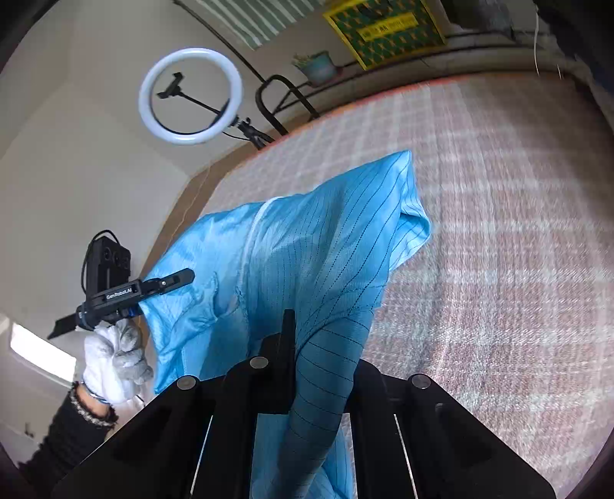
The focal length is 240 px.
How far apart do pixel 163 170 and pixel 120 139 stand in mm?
720

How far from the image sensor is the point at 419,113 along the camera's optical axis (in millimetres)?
231

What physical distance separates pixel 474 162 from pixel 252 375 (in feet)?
0.729

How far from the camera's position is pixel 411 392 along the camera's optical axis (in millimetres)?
62

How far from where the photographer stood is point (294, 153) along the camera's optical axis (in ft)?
1.255

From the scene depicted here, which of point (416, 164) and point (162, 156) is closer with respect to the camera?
point (416, 164)

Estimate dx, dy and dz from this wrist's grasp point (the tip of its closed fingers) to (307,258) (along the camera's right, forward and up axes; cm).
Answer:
(0.1, 0.5, 3.5)

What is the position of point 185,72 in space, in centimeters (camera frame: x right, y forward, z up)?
(-87.4, 118.4, 134.6)

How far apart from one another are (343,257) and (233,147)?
2146 mm

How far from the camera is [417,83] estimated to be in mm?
265

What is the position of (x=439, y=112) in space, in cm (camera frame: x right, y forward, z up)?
(16.1, 20.9, 17.0)

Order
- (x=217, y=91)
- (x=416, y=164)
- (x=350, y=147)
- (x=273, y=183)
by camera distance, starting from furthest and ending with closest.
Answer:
1. (x=217, y=91)
2. (x=273, y=183)
3. (x=350, y=147)
4. (x=416, y=164)

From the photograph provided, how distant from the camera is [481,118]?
0.166 meters

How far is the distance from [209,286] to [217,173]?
1948 mm

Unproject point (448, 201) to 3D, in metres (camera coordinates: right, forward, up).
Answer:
(0.114, 0.158, 0.043)

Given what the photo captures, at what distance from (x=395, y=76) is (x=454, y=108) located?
0.958 meters

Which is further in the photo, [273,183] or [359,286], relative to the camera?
[273,183]

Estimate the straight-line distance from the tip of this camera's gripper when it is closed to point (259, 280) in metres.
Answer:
0.058

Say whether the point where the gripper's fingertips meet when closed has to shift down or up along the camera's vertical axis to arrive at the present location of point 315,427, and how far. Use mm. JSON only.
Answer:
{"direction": "down", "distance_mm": 21}

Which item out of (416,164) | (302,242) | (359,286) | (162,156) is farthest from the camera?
(162,156)

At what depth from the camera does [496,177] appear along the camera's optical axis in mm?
136

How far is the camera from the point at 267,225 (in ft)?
0.588

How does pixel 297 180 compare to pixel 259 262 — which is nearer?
pixel 259 262

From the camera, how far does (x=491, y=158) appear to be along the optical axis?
0.145 metres

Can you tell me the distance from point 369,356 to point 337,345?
0.079 metres

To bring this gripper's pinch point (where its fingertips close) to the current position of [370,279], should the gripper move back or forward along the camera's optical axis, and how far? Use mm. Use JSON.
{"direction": "back", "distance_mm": 38}

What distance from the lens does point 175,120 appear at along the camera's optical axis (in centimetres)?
166.3
